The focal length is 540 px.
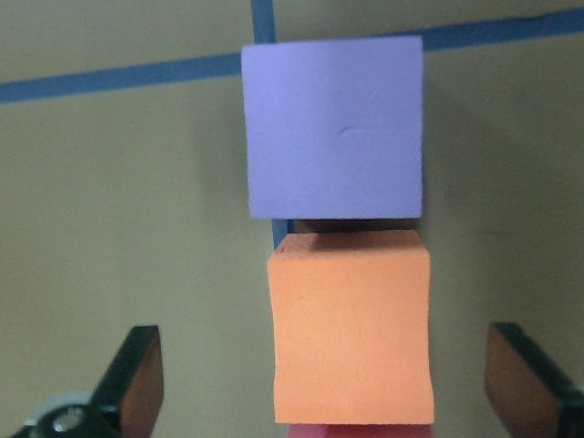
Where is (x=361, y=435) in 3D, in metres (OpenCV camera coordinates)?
(0.027, 0.084, 0.213)

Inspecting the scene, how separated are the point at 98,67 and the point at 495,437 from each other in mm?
254

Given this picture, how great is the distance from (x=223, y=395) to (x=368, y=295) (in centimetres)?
11.6

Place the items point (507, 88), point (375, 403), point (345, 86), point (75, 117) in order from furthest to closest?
point (75, 117)
point (507, 88)
point (375, 403)
point (345, 86)

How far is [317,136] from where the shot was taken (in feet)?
0.59

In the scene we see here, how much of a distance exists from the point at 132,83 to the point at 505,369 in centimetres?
20.1

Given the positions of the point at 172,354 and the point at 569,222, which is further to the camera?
the point at 172,354

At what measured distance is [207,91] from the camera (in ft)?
0.81

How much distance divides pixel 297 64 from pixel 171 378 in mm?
173

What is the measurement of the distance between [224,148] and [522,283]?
0.482 ft

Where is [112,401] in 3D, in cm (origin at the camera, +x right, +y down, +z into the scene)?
(-3.6, 3.7, 10.9)

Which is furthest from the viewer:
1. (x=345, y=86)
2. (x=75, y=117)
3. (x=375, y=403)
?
(x=75, y=117)

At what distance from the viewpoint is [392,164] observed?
0.580 feet

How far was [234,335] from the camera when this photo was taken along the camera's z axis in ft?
0.86

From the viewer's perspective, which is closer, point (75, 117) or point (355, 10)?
point (355, 10)

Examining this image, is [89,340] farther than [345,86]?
Yes

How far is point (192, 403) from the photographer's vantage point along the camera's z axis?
0.27 m

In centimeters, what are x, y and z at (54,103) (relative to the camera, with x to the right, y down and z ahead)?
(-11.5, -5.6, 25.9)

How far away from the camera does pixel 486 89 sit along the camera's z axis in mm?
231

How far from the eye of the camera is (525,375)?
121 mm

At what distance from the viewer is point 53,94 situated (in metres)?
0.26

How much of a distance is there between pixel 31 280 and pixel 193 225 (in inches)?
3.60

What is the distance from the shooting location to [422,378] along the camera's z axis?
0.629 ft
